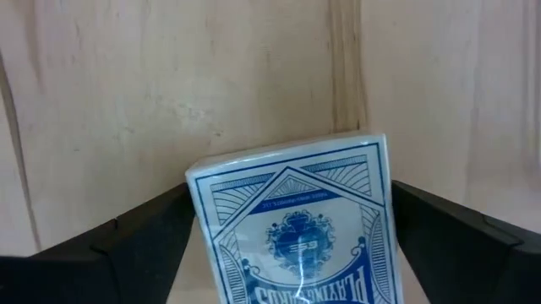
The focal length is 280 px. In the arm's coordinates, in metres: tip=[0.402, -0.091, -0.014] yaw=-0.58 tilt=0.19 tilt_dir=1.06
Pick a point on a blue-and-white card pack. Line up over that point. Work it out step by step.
Blue-and-white card pack: pixel (292, 199)
Going straight down, the gripper lands at: (295, 197)
Error right in the image ≈ -0.003 m
Error up in the image ≈ 0.006 m
Image right, in the arm's axes = (cos(yaw), sin(yaw)) = (cos(-0.58), sin(-0.58)) = (0.836, -0.548)
Image up, in the arm's axes = (-sin(yaw), cos(yaw)) = (0.548, 0.836)
Move = error right · image right + error up · image up = -0.003 · (0.836, -0.548) + 0.006 · (0.548, 0.836) = (0.001, 0.007) m
New position = tip + move = (0.402, -0.091) + (0.001, 0.007) = (0.403, -0.084) m
Length of the move = √(0.001² + 0.007²) = 0.007 m
Lined up already (within 0.02 m)? 0.007 < 0.02, so yes
